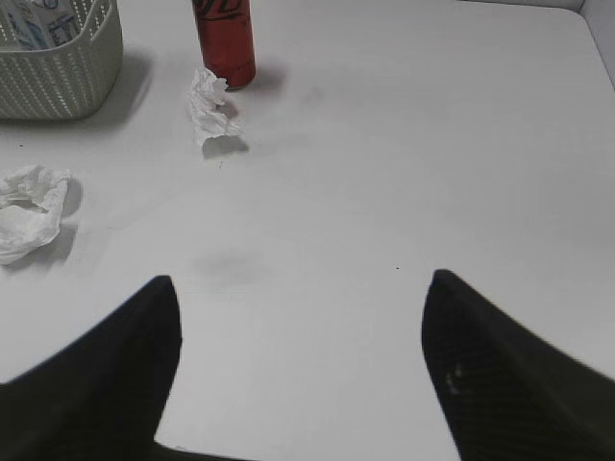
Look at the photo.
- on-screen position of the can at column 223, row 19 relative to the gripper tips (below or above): above
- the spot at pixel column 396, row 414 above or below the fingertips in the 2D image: below
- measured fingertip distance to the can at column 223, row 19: 0.403 m
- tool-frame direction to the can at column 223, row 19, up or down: up
